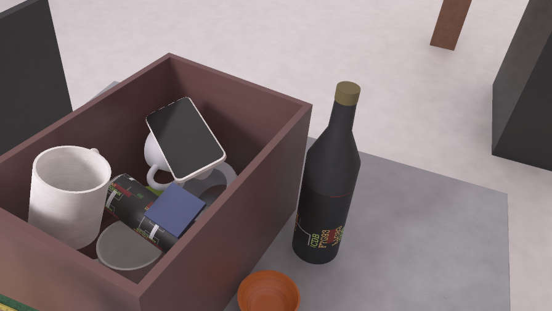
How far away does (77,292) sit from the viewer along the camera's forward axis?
49.7cm

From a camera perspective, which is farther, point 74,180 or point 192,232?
point 74,180

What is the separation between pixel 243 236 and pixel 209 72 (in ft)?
0.886

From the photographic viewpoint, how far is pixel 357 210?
0.852m

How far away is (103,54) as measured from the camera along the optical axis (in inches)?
100.87

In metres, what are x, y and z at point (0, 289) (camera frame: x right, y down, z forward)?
(-0.358, 0.173, 0.623)

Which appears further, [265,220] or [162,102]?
[162,102]

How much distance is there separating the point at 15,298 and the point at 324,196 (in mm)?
424

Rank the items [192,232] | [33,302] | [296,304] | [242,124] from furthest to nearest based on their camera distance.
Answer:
[242,124] > [296,304] > [33,302] > [192,232]

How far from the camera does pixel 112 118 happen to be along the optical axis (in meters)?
0.699

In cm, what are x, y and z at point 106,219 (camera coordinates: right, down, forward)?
(-27.5, 10.4, 77.8)

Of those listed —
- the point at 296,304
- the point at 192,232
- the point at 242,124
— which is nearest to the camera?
the point at 192,232

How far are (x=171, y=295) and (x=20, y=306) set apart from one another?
0.156m

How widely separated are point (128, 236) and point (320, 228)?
274mm

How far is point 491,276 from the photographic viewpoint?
0.764 meters

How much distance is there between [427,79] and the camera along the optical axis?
8.702 ft

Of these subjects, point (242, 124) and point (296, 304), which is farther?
point (242, 124)

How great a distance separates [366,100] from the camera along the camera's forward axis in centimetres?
243.7

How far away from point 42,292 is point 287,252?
14.11 inches

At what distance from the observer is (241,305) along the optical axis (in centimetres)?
65.1

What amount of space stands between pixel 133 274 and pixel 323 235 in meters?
0.273

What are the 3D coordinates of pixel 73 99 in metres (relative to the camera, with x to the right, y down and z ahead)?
(-0.943, -0.259, 2.224)

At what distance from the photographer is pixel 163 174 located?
2.871ft
